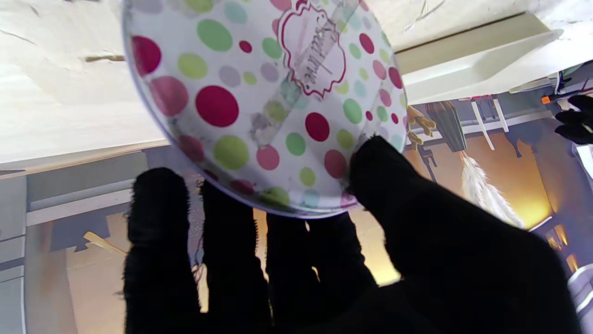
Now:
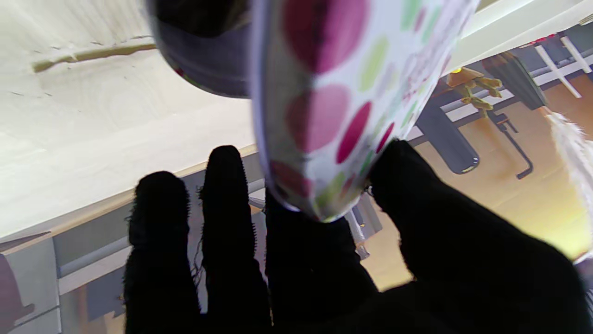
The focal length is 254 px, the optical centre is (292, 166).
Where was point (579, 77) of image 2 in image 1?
[498, 133]
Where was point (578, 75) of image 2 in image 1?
[498, 132]
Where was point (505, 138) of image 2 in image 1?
[426, 170]
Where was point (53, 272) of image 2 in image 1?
[22, 205]
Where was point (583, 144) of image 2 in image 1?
[484, 186]
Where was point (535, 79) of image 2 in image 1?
[463, 127]
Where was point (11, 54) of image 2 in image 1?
[78, 49]
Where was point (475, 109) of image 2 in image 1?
[409, 142]
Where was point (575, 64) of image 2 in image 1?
[498, 122]
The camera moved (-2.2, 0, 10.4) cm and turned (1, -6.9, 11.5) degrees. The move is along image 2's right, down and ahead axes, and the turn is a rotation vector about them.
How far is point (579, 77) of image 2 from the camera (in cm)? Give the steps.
Same point in image 1: (498, 133)
Lens distortion: too large to triangulate
Depth by eye ≈ 72.6 cm
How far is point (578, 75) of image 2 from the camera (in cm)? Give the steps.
Same point in image 1: (498, 132)
Lens distortion: too large to triangulate
Depth by eye ≈ 72.7 cm
